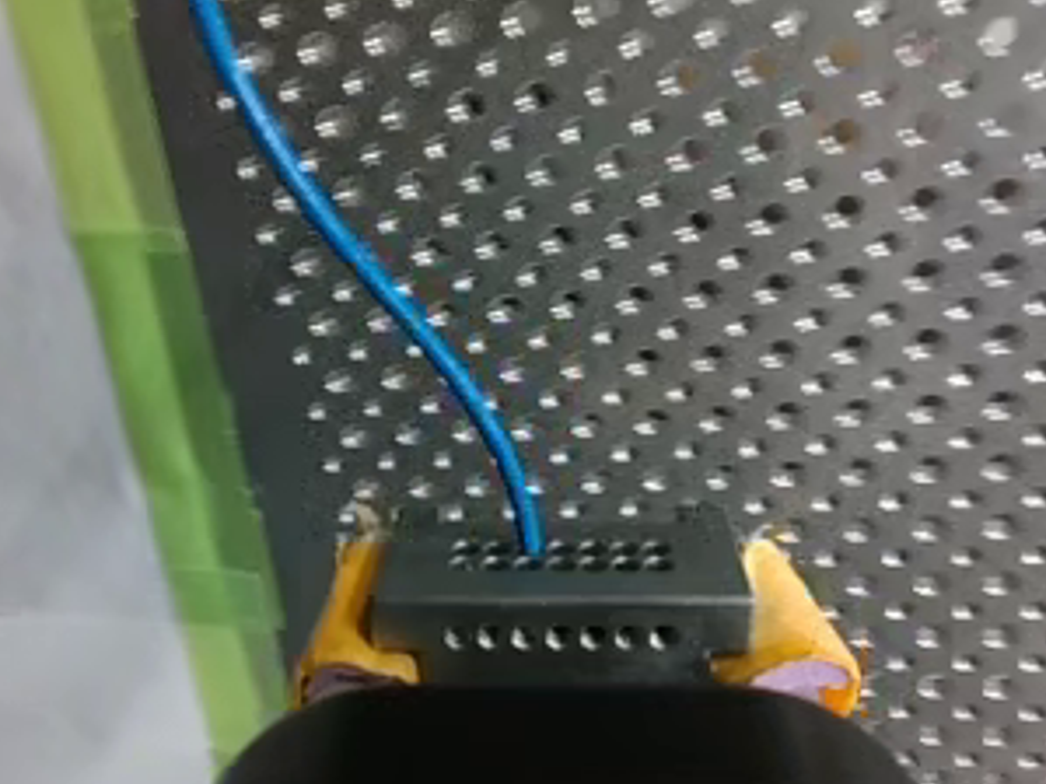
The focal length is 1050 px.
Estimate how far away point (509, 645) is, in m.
0.113
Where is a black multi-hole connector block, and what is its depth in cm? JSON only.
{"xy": [613, 610], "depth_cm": 11.2}
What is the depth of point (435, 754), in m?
0.080
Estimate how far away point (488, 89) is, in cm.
29.3
